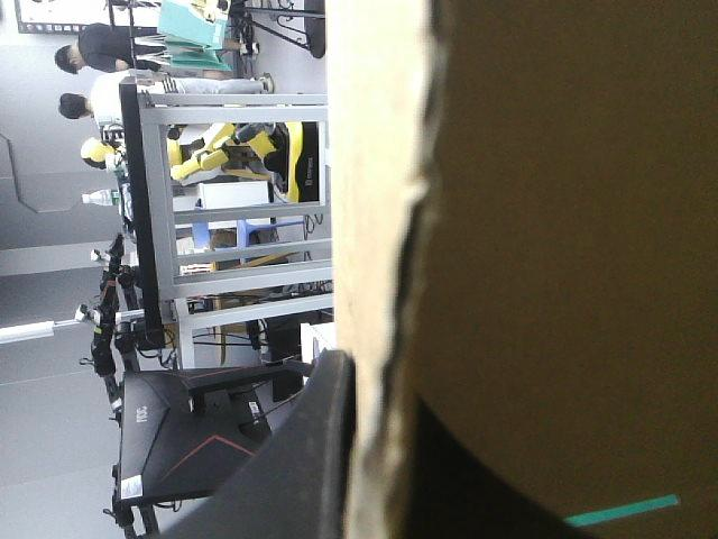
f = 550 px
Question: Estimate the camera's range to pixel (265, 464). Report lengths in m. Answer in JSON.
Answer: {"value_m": 0.07}

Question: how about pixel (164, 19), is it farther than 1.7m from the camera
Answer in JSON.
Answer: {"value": true}

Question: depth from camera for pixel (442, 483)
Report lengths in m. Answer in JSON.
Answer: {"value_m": 0.07}

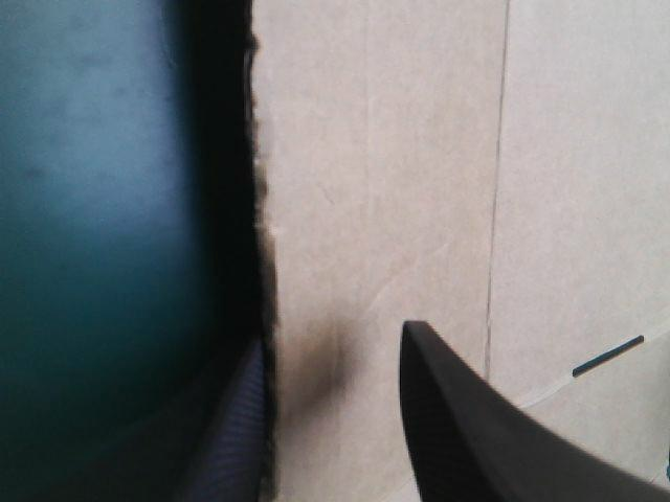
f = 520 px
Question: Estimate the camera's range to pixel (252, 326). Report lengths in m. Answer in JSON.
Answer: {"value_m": 0.12}

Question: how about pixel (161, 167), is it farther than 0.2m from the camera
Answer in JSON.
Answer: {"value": false}

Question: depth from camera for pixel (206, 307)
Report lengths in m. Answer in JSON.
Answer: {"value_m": 0.11}

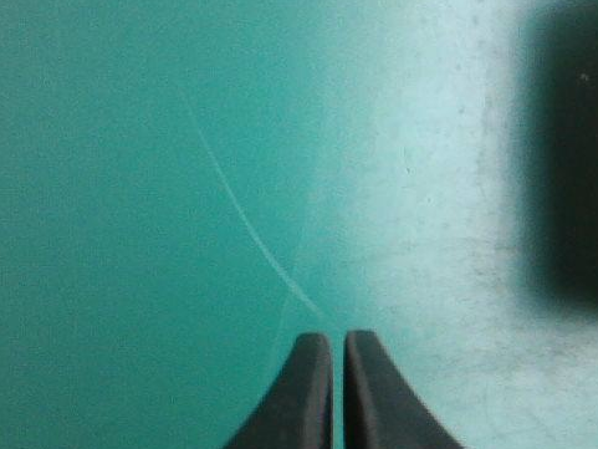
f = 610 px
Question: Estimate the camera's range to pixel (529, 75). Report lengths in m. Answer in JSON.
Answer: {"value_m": 0.25}

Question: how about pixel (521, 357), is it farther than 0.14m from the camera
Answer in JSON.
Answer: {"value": true}

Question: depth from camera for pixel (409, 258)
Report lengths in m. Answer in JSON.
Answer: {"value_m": 0.25}

